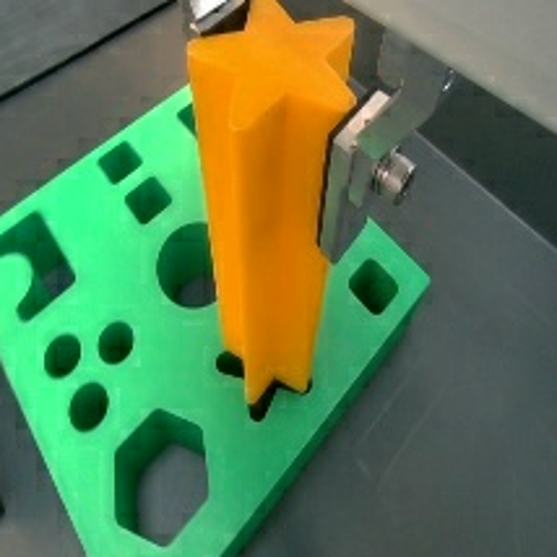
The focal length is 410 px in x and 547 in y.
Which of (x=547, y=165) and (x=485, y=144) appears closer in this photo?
(x=547, y=165)

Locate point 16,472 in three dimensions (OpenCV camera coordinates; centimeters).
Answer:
(-16.8, 9.4, 25.4)

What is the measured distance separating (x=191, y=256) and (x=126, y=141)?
88 millimetres

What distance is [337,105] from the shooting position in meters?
0.110

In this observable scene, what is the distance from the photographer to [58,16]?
41.6 cm

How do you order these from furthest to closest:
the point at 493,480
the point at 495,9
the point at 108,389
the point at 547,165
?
the point at 547,165, the point at 493,480, the point at 108,389, the point at 495,9

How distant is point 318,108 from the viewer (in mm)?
111

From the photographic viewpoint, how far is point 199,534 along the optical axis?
0.202m

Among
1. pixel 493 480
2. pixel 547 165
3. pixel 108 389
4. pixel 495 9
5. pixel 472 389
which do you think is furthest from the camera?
pixel 547 165

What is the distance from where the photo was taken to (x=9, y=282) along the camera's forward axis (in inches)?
10.00

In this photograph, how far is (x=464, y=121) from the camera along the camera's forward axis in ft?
1.202

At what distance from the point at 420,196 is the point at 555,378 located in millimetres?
148

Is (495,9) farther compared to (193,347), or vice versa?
(193,347)

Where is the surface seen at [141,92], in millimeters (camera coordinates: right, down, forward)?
(-142, -145, 411)

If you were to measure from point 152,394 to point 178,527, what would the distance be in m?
0.067

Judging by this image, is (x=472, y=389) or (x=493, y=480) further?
(x=472, y=389)

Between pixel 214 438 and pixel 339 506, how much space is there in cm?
9.2

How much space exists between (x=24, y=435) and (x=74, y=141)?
0.698 feet

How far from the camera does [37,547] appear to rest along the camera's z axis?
238 millimetres

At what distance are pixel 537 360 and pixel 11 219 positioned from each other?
0.390 meters

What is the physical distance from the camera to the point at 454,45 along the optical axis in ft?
0.235

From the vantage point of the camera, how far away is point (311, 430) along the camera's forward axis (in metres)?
0.228

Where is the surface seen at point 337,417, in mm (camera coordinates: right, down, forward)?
(37, 67, 265)
